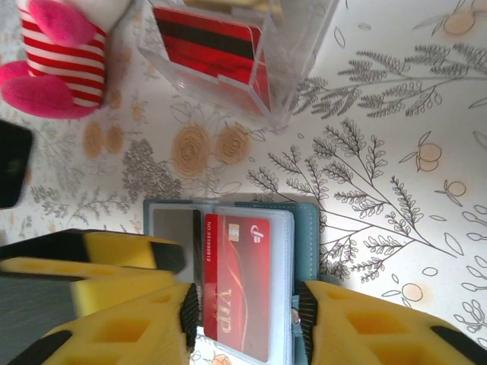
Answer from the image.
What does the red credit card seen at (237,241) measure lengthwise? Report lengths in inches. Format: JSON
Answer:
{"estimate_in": 3.3}
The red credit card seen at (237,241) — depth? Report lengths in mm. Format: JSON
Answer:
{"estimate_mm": 188}
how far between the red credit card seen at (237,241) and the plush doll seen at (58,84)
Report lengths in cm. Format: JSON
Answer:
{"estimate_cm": 20.1}
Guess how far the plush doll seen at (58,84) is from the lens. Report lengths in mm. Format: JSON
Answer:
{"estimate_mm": 245}
